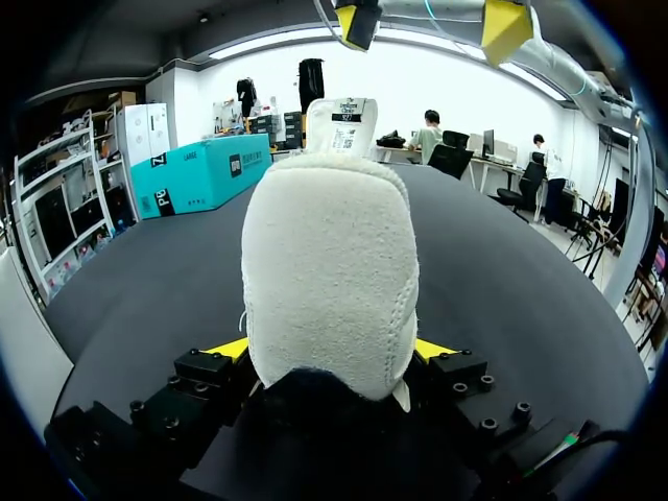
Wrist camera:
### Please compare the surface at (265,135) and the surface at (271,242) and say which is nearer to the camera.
surface at (271,242)

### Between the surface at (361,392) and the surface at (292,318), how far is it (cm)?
3.5

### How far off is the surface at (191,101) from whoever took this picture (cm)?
233.5

